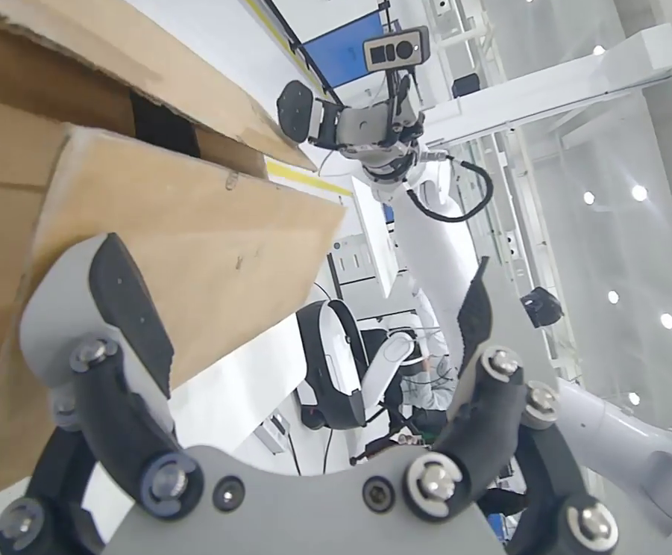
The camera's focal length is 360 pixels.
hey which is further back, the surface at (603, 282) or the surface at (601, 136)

the surface at (603, 282)

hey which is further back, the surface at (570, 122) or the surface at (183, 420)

the surface at (570, 122)

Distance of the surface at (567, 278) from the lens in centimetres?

656 centimeters

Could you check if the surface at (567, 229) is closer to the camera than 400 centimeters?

no

